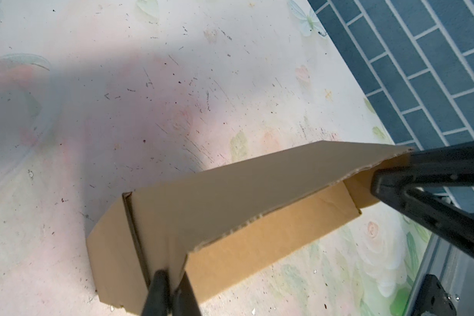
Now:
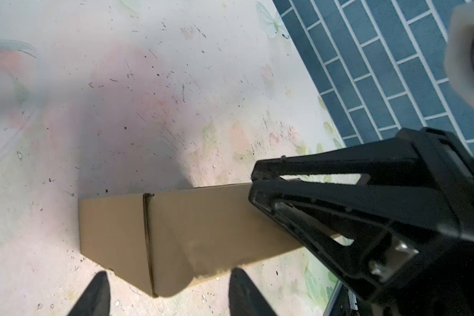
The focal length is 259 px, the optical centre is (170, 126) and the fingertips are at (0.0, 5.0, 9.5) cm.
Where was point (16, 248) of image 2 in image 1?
[25, 276]
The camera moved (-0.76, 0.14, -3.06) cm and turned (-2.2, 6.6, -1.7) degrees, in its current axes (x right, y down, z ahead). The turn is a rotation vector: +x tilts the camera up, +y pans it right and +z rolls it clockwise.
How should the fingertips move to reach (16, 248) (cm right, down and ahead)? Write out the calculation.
Match in image 1: (25, 276)
Lens distortion: small
Without the rotation = (25, 276) rotated by (2.2, -6.6, 1.7) degrees = (-18, 269)
Parallax in x = -18 - 16 = -34 px
Pixels from centre = -18 - 170 = -188 px
Depth = (focal length * move right - pixels from centre * move ahead) / parallax = (259 * (-0.76) - (-188) * (-3.06)) / (-34) = (-196.84 - 575.28) / (-34) = -772.12 / (-34) = 22.7 cm
Right of the camera ~ -13.4 cm
Down from the camera ~ 10.0 cm
From the fingertips = (right, down, depth) - fingertips = (-13.4, 10.0, 22.7) - (0.0, 5.0, 9.5) = (-13.4, 5.0, 13.2) cm
Between the fingers? no
